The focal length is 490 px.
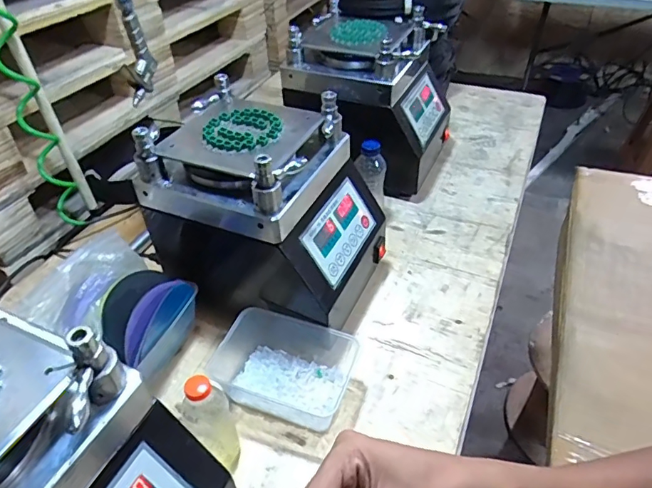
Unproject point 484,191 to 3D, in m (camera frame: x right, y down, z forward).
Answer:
(0.322, -0.107, 0.984)

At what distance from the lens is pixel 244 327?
682mm

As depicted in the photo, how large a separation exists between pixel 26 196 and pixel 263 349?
565mm

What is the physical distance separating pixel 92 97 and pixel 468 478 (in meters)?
1.134

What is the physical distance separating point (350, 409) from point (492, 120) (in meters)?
0.863

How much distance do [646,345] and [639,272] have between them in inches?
7.57

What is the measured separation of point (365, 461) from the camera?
300mm

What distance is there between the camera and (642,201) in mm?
1158

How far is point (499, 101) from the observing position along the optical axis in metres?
1.265

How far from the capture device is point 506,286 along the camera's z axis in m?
1.742

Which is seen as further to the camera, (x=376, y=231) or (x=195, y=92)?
(x=195, y=92)

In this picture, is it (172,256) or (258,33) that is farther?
(258,33)

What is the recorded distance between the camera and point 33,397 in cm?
35.3

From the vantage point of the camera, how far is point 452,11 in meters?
1.087

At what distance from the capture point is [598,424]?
0.747m

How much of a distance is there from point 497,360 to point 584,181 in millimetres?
632

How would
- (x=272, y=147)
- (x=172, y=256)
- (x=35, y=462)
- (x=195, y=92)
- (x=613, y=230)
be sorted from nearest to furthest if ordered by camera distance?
(x=35, y=462)
(x=272, y=147)
(x=172, y=256)
(x=613, y=230)
(x=195, y=92)

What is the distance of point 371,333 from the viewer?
0.725 metres

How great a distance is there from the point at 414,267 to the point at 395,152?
23.4cm

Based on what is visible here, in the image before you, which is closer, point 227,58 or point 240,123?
point 240,123

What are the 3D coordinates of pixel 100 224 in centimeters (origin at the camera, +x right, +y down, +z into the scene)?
(-43.7, -3.9, 93.7)

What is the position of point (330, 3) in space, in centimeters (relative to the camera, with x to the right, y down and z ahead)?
(1.0, -47.5, 95.4)

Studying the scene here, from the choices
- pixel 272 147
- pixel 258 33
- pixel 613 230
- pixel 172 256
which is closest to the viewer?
pixel 272 147
